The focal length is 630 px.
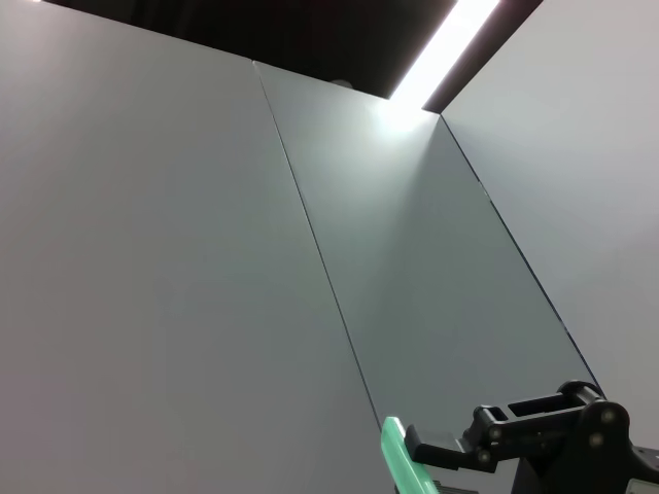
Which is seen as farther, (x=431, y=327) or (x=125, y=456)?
(x=431, y=327)

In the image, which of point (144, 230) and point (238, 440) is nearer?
point (238, 440)

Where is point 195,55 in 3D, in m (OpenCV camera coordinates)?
(-0.183, -0.279, 0.904)

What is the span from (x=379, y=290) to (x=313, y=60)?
6.906 ft

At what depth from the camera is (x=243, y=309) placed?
2.130 ft

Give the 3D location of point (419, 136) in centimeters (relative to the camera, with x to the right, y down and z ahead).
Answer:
(17.0, -20.0, 110.3)

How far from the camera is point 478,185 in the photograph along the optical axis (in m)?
1.093

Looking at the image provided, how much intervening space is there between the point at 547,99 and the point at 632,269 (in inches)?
12.31

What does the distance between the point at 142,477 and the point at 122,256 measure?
0.710 ft

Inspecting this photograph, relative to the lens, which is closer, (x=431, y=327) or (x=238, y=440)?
(x=238, y=440)

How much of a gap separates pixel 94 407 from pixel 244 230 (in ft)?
0.915

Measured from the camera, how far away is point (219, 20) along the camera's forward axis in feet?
7.597

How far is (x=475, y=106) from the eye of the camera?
1.140 meters

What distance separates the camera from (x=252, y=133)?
2.805ft

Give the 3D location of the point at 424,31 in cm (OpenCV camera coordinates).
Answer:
(43.6, -93.5, 269.8)

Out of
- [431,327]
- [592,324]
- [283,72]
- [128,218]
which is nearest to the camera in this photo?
[128,218]

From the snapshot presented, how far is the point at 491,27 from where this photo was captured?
2248 millimetres

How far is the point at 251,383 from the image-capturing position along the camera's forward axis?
1.958 feet

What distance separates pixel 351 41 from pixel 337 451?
232.4cm

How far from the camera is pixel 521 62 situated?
3.490 feet

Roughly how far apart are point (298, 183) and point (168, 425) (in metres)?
0.397

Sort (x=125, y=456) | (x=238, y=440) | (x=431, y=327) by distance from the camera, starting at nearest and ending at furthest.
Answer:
(x=125, y=456) < (x=238, y=440) < (x=431, y=327)

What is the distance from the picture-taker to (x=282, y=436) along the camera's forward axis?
0.576 metres
